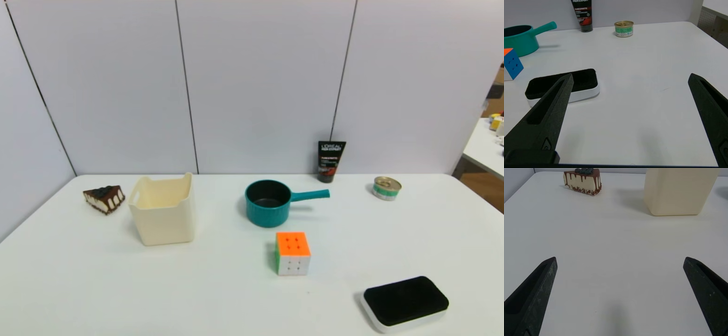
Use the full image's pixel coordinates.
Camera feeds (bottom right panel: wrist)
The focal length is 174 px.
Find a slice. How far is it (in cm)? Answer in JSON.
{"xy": [582, 181], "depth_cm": 42.4}
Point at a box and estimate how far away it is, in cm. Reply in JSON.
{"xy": [679, 192], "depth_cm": 32.8}
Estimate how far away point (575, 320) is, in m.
0.196
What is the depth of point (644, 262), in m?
0.264
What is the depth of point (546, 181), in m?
0.505
